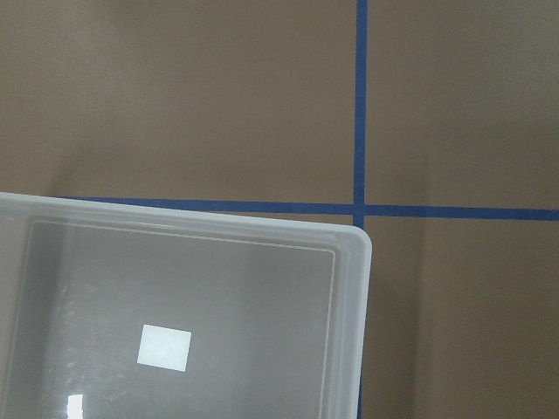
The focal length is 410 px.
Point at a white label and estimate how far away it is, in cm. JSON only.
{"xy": [165, 346], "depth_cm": 37.0}
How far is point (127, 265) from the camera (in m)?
0.379
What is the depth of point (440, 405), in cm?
35.1
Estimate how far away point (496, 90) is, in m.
0.374
